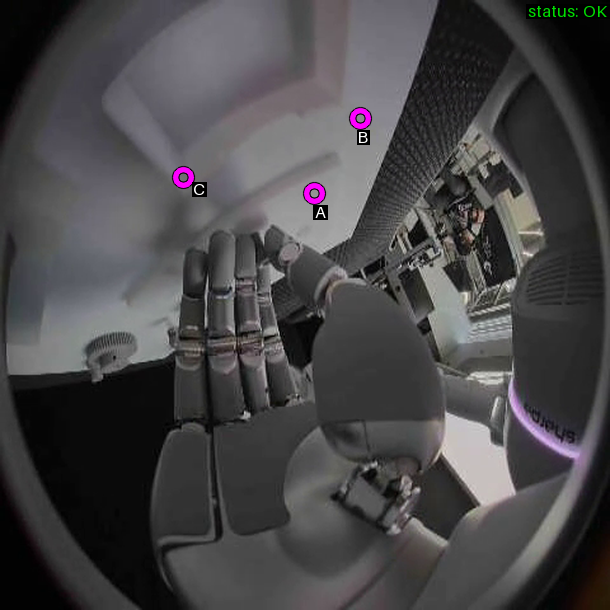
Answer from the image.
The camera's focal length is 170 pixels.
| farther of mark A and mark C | Mark A. |
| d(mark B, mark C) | 95 mm. |
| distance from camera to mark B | 73 mm. |
